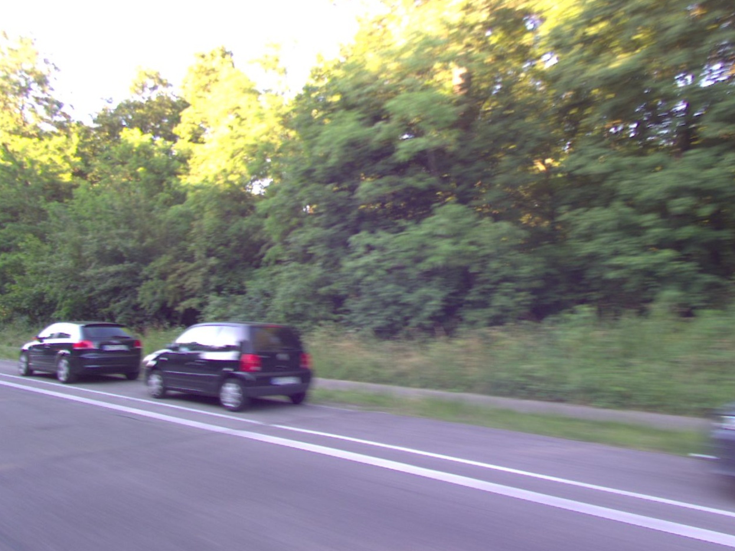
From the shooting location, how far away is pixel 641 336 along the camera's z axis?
12663 millimetres

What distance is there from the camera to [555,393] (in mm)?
11466

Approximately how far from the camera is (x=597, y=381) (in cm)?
1096

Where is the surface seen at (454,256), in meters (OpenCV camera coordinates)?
(2.39, -0.51, 16.23)

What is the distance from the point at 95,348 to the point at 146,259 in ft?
42.5

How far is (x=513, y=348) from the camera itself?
1380 cm

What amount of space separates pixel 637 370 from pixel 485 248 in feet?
18.6

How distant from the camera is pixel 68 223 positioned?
2818 centimetres

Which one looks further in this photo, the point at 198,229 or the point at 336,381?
the point at 198,229

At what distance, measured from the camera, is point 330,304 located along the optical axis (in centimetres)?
1863

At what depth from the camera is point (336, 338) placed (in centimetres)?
1708

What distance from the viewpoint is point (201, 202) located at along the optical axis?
25707 millimetres

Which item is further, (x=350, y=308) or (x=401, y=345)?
(x=350, y=308)

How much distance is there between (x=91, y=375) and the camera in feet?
43.3

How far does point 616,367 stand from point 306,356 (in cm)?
606

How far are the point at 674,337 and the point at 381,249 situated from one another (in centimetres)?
891

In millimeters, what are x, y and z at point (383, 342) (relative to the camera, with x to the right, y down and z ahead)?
(470, 1893, 16976)

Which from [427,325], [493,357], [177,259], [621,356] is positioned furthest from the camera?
[177,259]

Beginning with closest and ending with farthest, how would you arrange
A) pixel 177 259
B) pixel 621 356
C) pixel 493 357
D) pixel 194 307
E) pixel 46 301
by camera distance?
pixel 621 356 → pixel 493 357 → pixel 194 307 → pixel 177 259 → pixel 46 301

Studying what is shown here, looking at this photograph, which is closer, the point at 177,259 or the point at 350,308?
the point at 350,308

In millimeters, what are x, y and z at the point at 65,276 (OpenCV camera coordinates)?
(-14525, 55, 28422)

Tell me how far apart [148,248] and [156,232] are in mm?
794

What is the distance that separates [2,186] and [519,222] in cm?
2952
